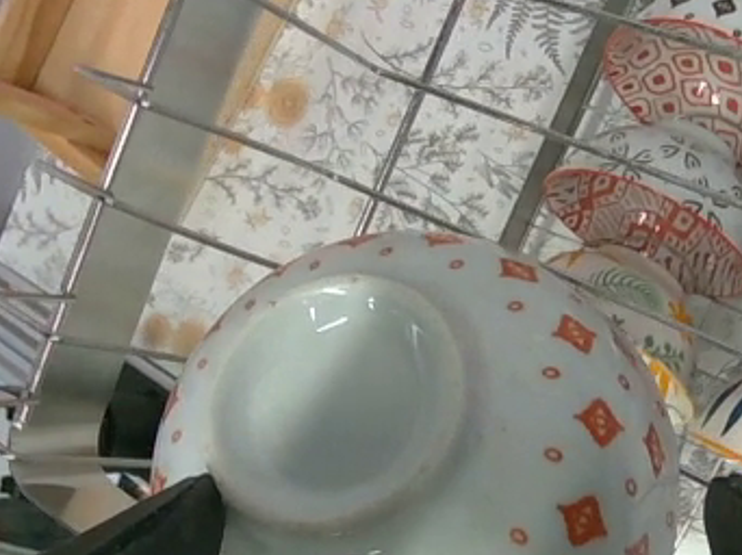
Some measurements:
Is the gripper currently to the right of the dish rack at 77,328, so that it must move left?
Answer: yes
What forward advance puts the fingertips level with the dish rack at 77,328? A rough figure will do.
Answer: 0.07 meters
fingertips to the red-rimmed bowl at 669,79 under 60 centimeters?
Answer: yes
